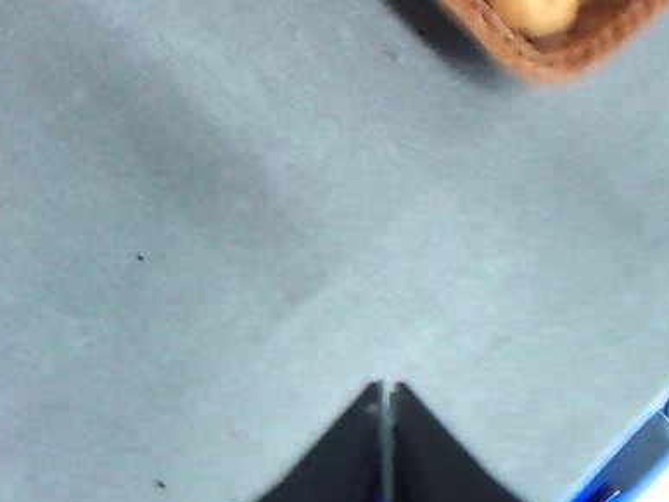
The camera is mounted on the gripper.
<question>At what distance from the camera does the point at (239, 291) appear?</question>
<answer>438mm</answer>
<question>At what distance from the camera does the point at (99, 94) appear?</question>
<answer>468mm</answer>
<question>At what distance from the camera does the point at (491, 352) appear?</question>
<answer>433mm</answer>
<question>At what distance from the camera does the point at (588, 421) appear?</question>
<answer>424mm</answer>
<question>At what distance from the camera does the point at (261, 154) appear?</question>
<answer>460mm</answer>
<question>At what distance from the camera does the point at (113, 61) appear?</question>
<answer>474mm</answer>
